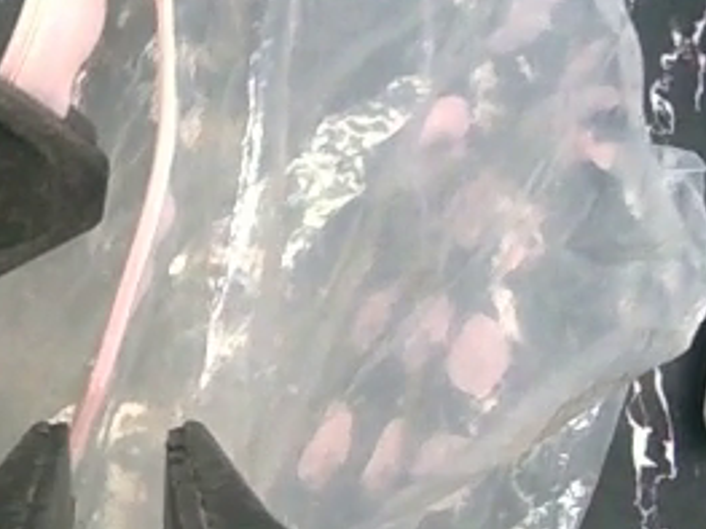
(1) I'd like to know how much farther the spot at pixel column 704, row 20 is than the spot at pixel column 28, row 452 from where the camera is. Report lengths in m.
Solution: Around 0.39 meters
(2) what is distance of the spot at pixel column 629, row 428 to the camera
Report lengths in m.
Solution: Around 0.46 meters
(3) Distance of the spot at pixel column 4, row 251 from the lens? Report lengths in m.
Solution: Around 0.15 meters
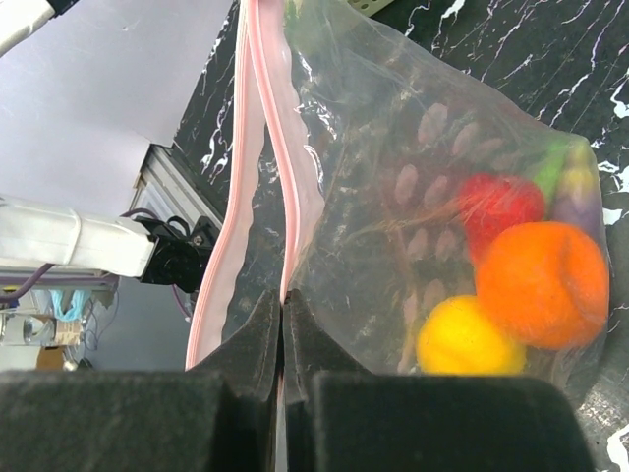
(4) what is distance of the spot at pixel column 126, row 117 to the camera
Report lengths in m.
Solution: Around 0.73 meters
(5) Distance of the spot at pixel column 481, row 40 from the lens? Report lengths in m.
Solution: Around 0.42 meters
